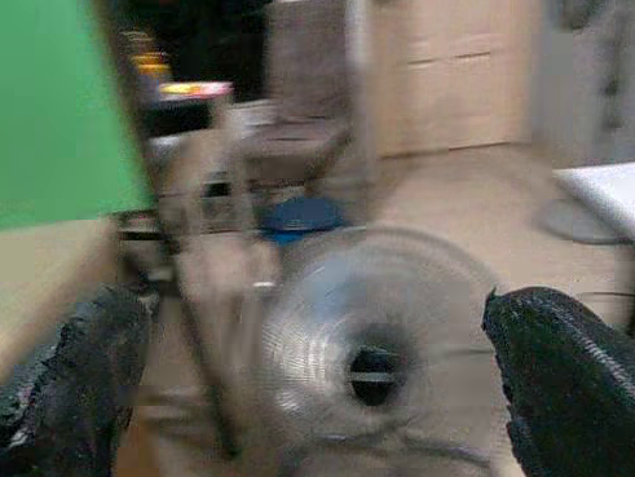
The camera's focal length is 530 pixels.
the depth at the spot at [516, 335]? (in centimetres)
9.0 cm.
which of the spot at [501, 304] and the spot at [312, 314] does the camera see from farther away
The spot at [312, 314].
So how far away from us is the spot at [342, 403] in this picture? (in centimetres)
78.1 cm.
Compute the depth of the spot at [564, 397] in camera coordinates. (in centimetres)
7.7 cm.
What depth does the camera see the spot at [581, 334] at? (in centimetres)
7.7 cm.
What's the depth to the spot at [36, 380]? (in centimetres)
6.4 cm.
Determine the distance from the spot at [516, 335] to the spot at [564, 397]. (in centimetres)
1.5 cm.
